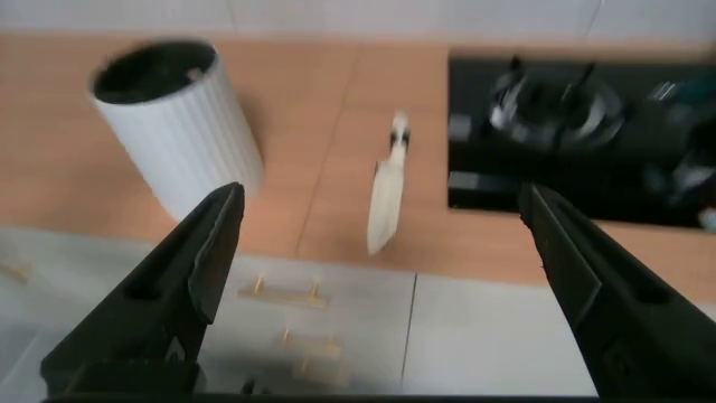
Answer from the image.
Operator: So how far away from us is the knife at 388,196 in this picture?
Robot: 0.472 m
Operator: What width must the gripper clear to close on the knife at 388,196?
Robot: 0.038 m
